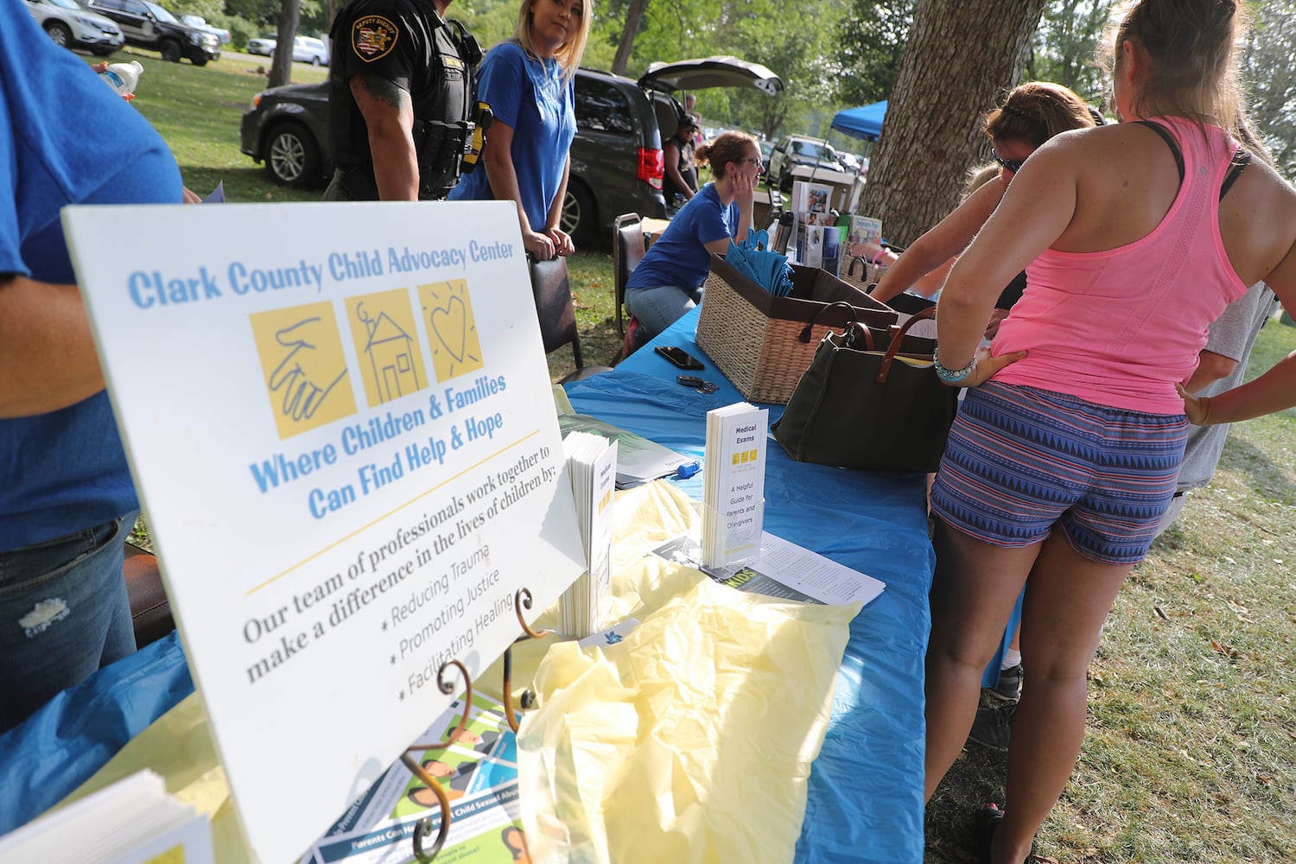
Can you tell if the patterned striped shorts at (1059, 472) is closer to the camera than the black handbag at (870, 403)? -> yes
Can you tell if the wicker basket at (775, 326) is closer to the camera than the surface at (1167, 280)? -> no
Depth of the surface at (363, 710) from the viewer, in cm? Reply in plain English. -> The distance from the camera to the surface at (363, 710) is 73.6cm.
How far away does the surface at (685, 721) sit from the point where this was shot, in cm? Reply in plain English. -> The surface at (685, 721) sits 94.8cm from the camera.
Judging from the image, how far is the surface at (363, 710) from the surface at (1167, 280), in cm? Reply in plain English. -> distance from the surface at (363, 710) to the surface at (1167, 280) is roughly 109.4cm
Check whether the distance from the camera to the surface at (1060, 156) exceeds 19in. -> yes
